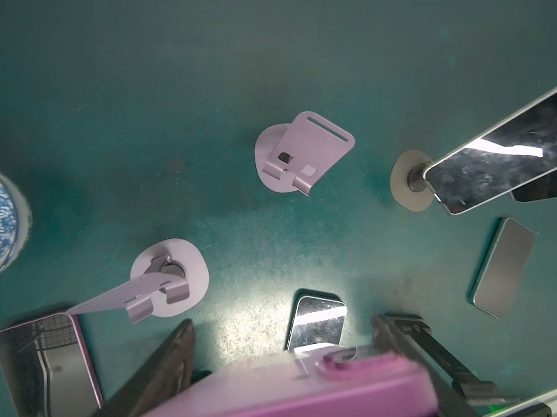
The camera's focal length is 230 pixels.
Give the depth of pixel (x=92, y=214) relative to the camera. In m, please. ~0.257 m.
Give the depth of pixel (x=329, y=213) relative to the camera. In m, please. ~0.318 m.
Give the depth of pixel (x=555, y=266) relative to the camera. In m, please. ~0.415 m.
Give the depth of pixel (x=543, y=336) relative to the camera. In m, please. ~0.415 m.
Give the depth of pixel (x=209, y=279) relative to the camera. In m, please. ~0.288 m.
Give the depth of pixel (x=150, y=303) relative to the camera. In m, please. ~0.228 m.
